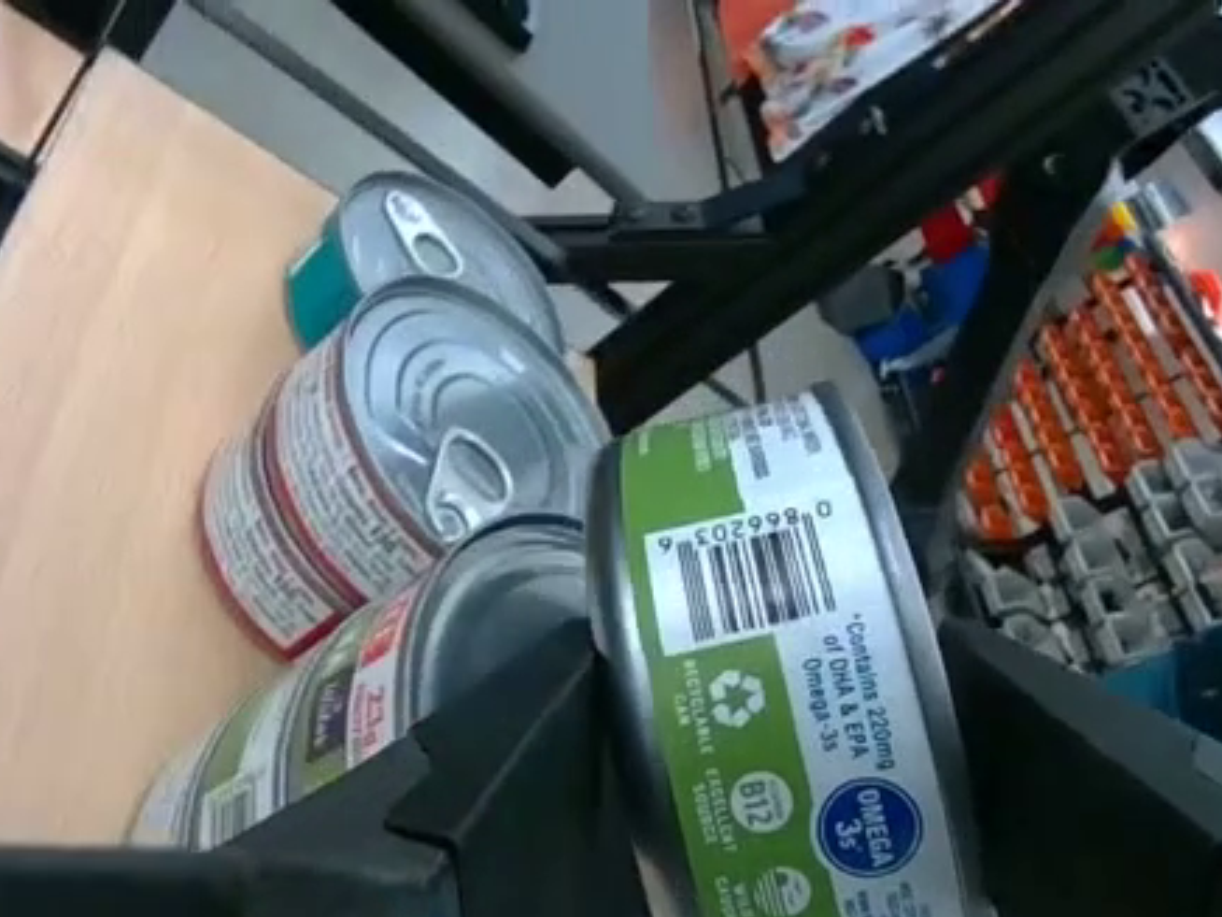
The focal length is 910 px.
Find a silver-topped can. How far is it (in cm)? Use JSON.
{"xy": [404, 228], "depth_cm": 27.2}
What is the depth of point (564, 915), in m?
0.088
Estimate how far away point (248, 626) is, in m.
0.213
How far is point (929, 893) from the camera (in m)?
0.086
